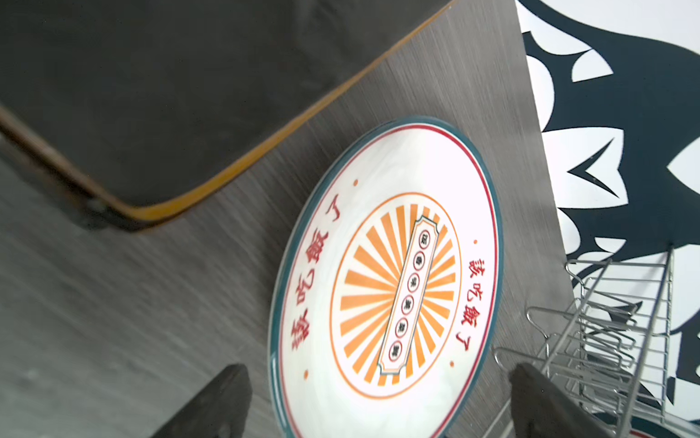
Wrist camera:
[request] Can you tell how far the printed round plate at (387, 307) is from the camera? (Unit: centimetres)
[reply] About 19.2 centimetres.
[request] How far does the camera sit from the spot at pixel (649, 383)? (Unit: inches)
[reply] About 22.3 inches.
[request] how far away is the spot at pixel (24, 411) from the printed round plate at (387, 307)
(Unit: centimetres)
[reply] Somewhere around 15.0 centimetres.
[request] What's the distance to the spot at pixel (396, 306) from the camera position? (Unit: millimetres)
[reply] The depth is 197 millimetres.
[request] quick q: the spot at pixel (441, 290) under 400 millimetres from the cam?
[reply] Yes
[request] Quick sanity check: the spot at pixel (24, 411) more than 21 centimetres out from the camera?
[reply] No
